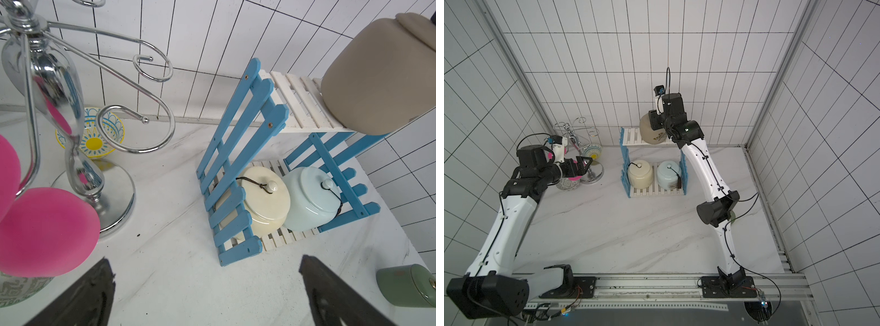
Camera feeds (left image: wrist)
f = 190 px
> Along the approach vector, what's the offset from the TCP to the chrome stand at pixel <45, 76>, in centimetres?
10 cm
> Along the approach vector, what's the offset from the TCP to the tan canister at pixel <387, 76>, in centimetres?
15 cm
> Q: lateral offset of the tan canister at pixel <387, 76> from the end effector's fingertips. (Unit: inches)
8 in right
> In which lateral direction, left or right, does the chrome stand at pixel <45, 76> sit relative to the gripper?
left
